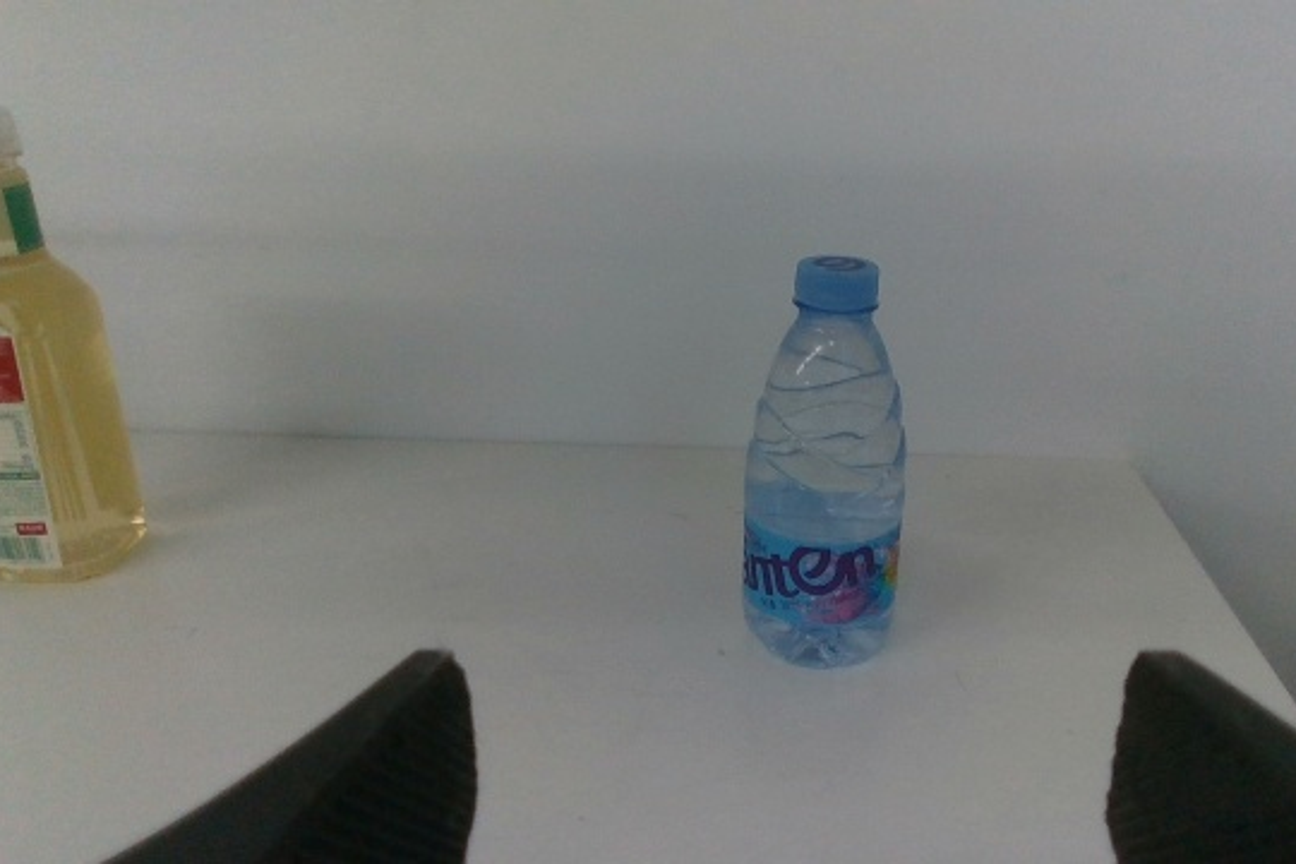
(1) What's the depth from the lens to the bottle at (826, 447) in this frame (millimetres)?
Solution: around 428 millimetres
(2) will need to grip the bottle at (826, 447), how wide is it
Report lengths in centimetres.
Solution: around 6.4 centimetres
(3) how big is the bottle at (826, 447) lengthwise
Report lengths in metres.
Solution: around 0.169 metres
